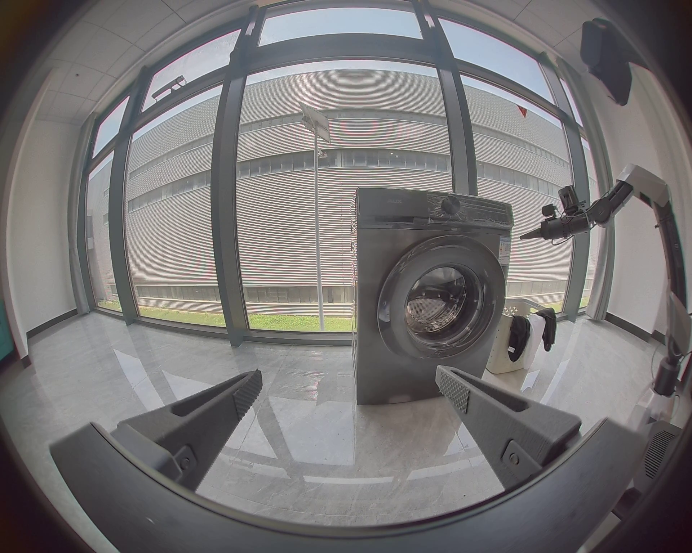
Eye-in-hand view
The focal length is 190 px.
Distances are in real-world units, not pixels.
| est. distance the point at column 418, row 172 to the point at column 348, row 246 | 0.639 meters |
| the point at column 348, row 246 camera depth | 1.115 meters |
| estimated depth of the point at column 418, row 172 | 1.014 meters |
